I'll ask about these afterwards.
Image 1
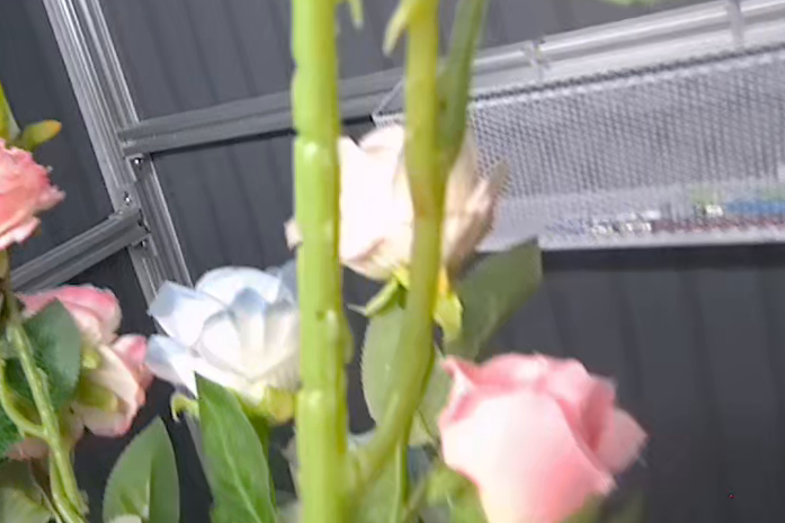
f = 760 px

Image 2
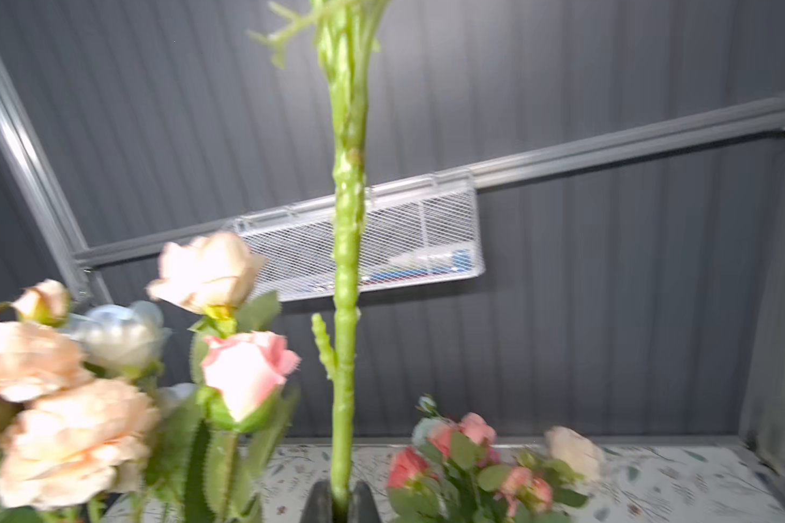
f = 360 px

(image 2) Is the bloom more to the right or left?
left
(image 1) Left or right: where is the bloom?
right
